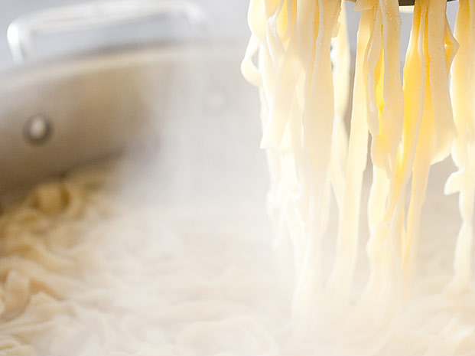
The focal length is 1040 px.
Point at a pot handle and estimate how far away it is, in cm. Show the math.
Location: (102, 21)
Opposite edges: (6, 35), (203, 12)
Size in pixels = √((203 − 6)² + (35 − 12)²) = 198 px
True size ≈ 10.5 cm
Depth = focal length × true size ÷ size in pixels = 1040 × 10.5 ÷ 198 = 55.2 cm
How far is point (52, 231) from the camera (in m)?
0.546
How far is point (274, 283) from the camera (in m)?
0.506
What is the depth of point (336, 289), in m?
0.462
